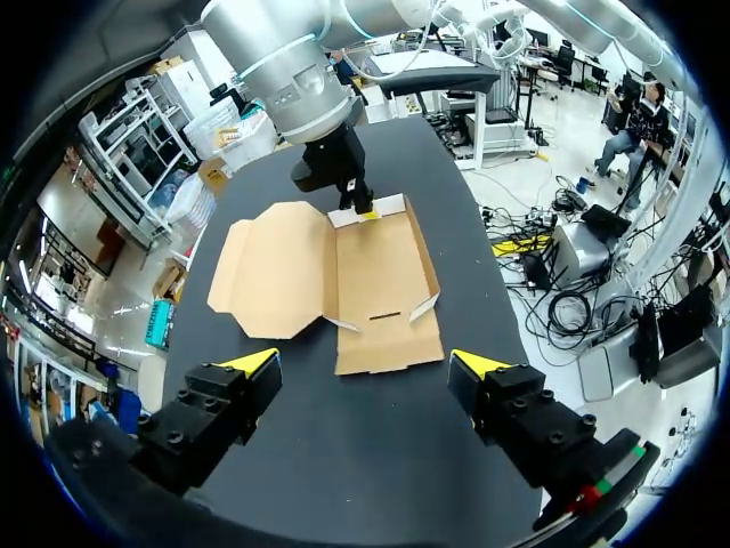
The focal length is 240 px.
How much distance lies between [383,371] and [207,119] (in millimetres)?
2051

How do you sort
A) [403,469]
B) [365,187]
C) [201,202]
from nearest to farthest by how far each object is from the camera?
[403,469], [365,187], [201,202]

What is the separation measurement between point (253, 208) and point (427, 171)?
0.429m

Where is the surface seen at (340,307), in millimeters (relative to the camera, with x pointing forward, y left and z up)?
(351, 39, -58)

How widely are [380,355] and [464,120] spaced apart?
2006mm

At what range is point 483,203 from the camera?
137.0 centimetres

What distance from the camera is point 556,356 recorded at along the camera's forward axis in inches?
28.39

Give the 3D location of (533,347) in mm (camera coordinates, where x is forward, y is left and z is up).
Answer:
(780, -683, -327)

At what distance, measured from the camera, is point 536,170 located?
1432 millimetres

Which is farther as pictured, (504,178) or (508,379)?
(504,178)

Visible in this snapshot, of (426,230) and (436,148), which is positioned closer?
(426,230)

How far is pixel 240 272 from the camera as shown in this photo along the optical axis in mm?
324

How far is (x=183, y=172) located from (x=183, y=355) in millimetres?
3478

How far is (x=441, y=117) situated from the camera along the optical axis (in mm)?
1809

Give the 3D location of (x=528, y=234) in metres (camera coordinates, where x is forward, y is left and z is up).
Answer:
(1.133, -0.913, 0.190)

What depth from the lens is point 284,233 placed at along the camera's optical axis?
1.220ft

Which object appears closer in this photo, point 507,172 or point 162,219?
point 507,172

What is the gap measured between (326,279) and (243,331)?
186mm

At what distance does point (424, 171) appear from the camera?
1.551 feet

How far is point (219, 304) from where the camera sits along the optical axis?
29.1 cm

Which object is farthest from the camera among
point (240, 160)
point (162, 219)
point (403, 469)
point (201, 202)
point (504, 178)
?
point (162, 219)

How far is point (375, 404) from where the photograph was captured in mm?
268

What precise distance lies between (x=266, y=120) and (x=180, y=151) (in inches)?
106.08
